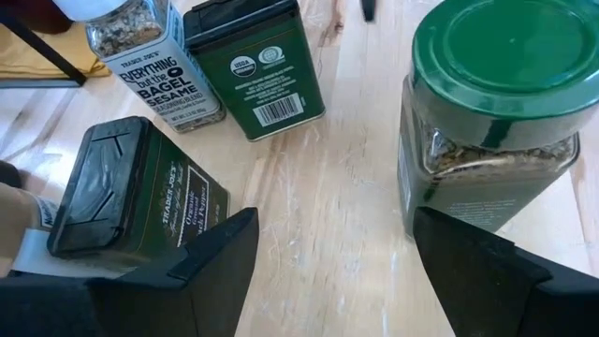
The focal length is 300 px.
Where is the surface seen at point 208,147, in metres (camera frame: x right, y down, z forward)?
(-0.068, -0.017, 0.219)

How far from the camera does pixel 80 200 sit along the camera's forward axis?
112 mm

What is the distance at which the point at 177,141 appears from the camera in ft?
0.75

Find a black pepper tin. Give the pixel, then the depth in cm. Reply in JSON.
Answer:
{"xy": [131, 202], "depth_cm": 11.0}

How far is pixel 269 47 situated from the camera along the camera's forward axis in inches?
6.00

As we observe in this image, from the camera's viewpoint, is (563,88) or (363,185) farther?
(363,185)

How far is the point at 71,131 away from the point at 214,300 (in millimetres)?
273

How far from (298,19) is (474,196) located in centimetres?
11.1

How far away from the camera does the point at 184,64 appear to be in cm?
18.0

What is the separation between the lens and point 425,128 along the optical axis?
8.8 centimetres

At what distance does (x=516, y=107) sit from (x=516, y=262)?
0.110 feet

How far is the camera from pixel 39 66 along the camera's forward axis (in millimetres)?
309

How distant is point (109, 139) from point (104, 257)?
0.157 ft

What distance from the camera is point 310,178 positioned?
18.8 cm

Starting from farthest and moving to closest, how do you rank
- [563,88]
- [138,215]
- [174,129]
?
[174,129], [138,215], [563,88]

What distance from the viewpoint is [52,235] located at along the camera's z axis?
10.7 cm

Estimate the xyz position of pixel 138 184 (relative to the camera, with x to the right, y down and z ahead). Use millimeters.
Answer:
(-62, 5, 115)

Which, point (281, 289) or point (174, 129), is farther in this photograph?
point (174, 129)
